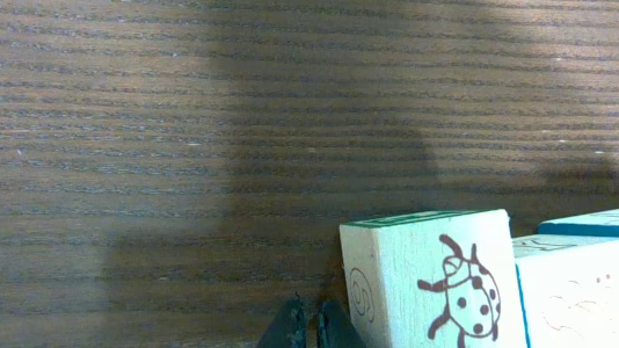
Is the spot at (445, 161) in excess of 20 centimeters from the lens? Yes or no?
no
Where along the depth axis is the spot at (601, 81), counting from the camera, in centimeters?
Maybe 12 centimeters.
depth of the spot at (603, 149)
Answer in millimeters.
118 millimeters, roughly.
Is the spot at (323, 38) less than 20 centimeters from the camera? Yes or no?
yes
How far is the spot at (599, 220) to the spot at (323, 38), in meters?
~0.09 meters
